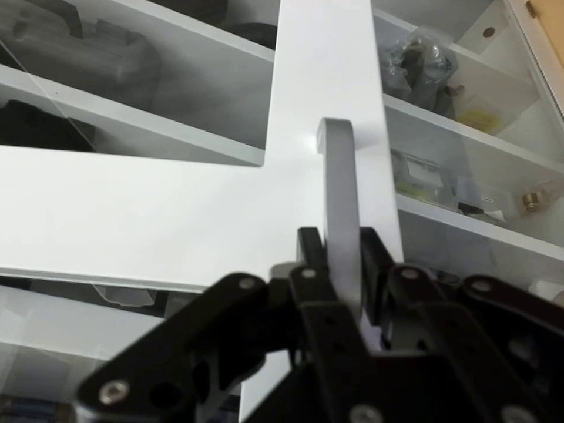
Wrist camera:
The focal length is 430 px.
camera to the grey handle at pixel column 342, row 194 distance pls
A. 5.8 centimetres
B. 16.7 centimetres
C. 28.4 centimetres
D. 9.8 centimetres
B. 16.7 centimetres
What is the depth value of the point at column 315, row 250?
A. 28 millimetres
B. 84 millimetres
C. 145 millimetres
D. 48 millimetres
C. 145 millimetres
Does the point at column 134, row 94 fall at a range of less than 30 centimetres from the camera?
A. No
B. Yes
A. No
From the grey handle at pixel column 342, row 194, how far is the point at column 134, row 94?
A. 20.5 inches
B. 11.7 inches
A. 20.5 inches
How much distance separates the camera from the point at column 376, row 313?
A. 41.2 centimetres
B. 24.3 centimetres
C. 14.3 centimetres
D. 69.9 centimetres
C. 14.3 centimetres
